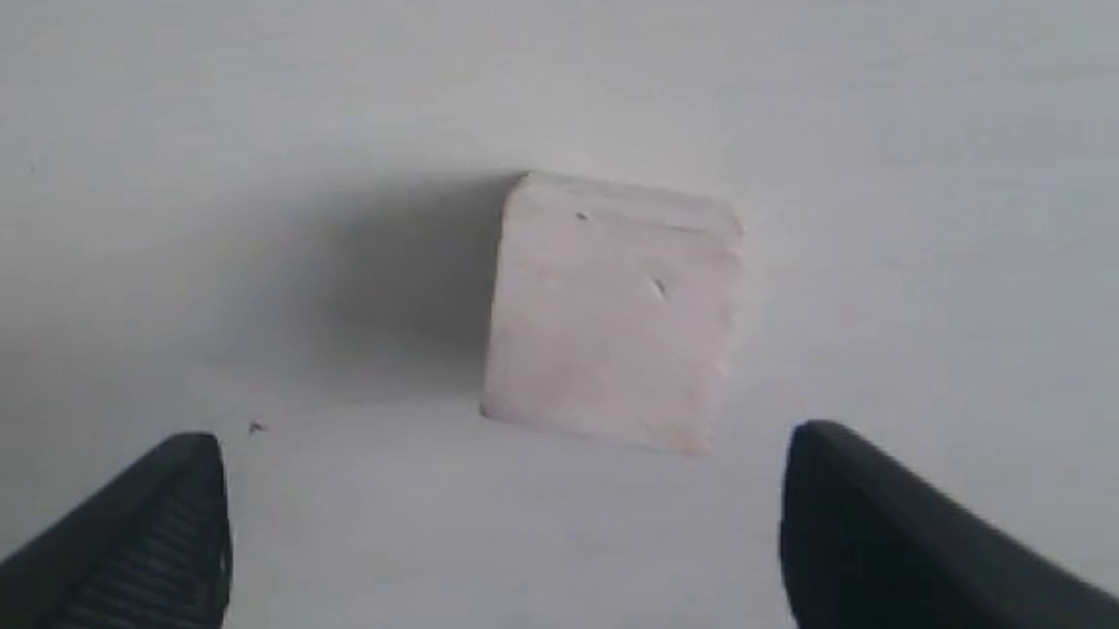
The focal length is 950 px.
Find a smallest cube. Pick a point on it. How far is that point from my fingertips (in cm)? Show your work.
Where the fingertips would meet: at (506, 500), depth: about 12.0 cm
Smallest cube: at (616, 274), depth: about 15.8 cm
Forward = object depth - fingertip depth = 15.8 - 12.0 = 3.8 cm
Right of the fingertips: about 1.9 cm
Down from the fingertips: about -2.7 cm
Distance = sqrt(forward^2 + right^2 + down^2) = sqrt(3.8^2 + 1.9^2 + (-2.7)^2) = 5.0 cm
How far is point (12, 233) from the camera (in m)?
0.221
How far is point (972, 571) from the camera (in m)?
0.082
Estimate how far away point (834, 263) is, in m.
0.191
